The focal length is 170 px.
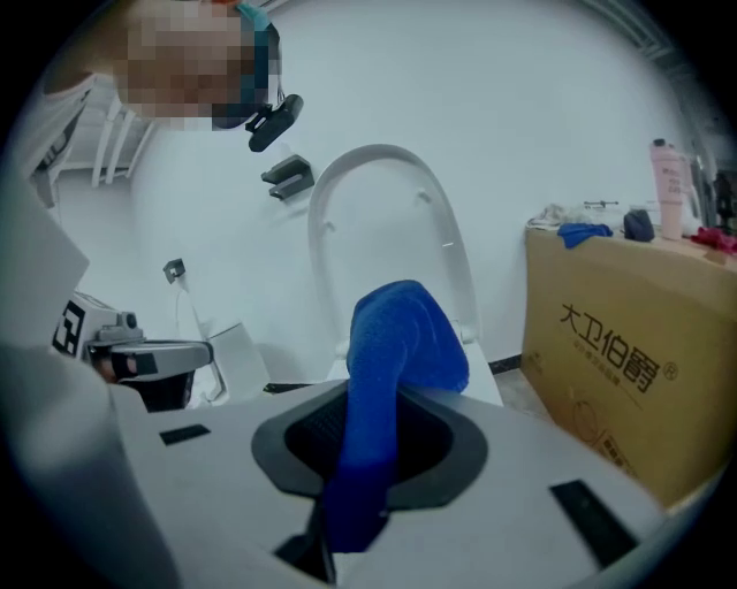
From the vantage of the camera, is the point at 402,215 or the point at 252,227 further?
the point at 252,227

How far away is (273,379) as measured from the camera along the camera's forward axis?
100.6 centimetres

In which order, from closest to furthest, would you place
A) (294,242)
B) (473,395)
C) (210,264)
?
(473,395)
(294,242)
(210,264)

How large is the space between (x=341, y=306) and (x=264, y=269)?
0.518m

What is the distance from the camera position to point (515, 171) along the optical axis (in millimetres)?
434

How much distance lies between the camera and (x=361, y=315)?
0.361 feet

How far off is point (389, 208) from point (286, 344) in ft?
2.741

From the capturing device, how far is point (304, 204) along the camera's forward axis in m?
0.614

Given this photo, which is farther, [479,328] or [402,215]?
[402,215]

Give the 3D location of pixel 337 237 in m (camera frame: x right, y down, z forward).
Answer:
(-0.090, -0.161, 0.457)

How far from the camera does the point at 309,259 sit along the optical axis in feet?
2.248

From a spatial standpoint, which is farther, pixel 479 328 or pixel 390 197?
pixel 390 197

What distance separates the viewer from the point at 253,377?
633 mm

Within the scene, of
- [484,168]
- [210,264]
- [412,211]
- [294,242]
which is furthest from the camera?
[210,264]

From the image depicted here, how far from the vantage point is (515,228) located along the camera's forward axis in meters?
0.503

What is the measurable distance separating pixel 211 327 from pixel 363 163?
30.94 inches

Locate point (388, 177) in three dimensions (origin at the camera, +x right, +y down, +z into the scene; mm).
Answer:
(45, -305, 394)

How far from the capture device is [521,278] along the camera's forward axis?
555 mm

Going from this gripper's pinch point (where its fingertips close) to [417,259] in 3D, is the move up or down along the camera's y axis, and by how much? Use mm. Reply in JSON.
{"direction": "up", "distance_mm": 145}

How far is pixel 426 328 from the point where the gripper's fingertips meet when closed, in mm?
55

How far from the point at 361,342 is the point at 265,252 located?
81.6cm

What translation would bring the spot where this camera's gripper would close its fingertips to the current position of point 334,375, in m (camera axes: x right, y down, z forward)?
(-0.084, 0.145, 0.301)

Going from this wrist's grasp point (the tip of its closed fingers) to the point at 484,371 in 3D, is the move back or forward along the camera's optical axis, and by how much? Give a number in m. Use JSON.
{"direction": "forward", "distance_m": 0.179}

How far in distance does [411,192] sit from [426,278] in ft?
0.719

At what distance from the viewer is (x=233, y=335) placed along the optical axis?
595 millimetres

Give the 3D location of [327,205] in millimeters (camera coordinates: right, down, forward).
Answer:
(-121, -254, 444)

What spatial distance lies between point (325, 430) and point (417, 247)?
409 millimetres
